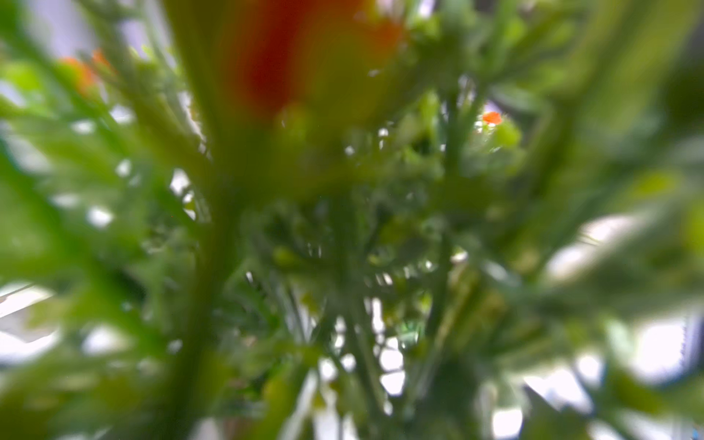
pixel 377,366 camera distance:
8.9 centimeters
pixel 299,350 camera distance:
9.2 centimeters
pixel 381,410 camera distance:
8.7 centimeters
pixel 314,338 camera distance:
9.2 centimeters
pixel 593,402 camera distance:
6.9 centimeters
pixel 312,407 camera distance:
9.0 centimeters
